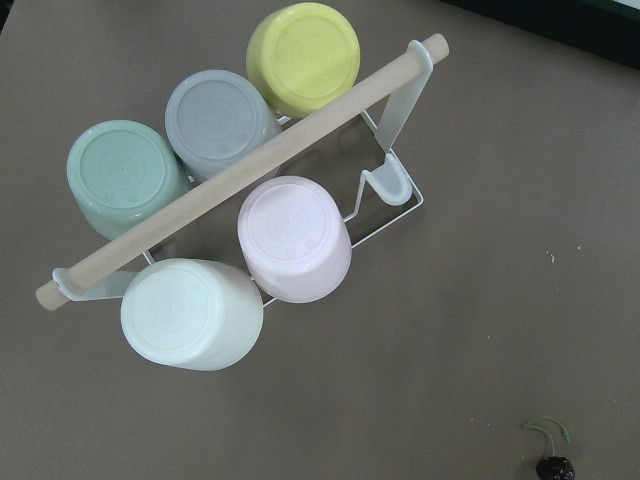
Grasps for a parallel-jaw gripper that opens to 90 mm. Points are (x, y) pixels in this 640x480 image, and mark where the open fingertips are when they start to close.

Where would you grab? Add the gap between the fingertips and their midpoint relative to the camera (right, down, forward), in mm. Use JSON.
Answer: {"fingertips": [[169, 369], [215, 250]], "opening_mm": 75, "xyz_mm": [-76, 40, 277]}

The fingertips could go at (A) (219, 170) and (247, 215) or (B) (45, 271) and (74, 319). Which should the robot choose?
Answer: A

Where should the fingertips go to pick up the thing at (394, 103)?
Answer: [[234, 154], [273, 203]]

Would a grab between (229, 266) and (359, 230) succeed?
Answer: Yes

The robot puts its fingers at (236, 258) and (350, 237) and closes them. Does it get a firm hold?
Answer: Yes

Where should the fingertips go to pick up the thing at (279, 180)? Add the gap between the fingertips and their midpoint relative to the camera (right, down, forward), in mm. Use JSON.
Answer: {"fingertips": [[229, 255], [356, 232]], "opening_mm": 78, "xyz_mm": [-17, 1, 283]}

